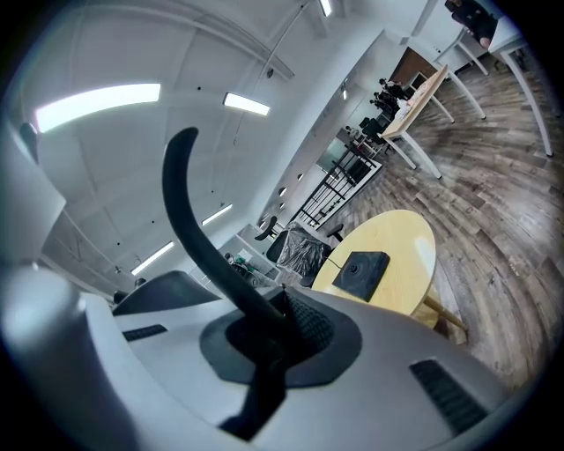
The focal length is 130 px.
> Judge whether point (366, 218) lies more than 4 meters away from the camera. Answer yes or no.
no
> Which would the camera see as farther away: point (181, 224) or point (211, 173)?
That's point (211, 173).
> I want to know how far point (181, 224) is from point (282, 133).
They're about 4.30 meters apart.
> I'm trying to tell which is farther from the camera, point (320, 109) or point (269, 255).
Point (320, 109) is further.
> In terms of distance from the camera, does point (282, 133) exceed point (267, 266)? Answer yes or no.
no
